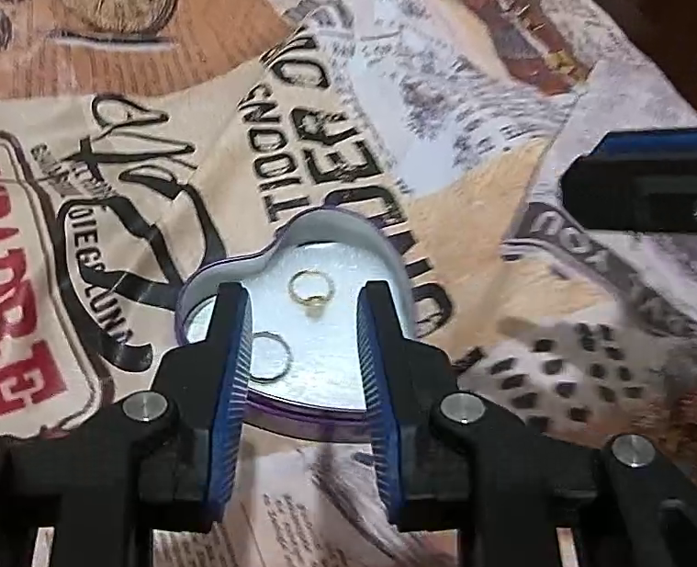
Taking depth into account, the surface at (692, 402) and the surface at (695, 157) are 15.5 centimetres apart.
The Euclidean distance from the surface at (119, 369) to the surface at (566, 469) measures 20.6 centimetres.
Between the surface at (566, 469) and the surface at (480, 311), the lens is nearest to the surface at (566, 469).
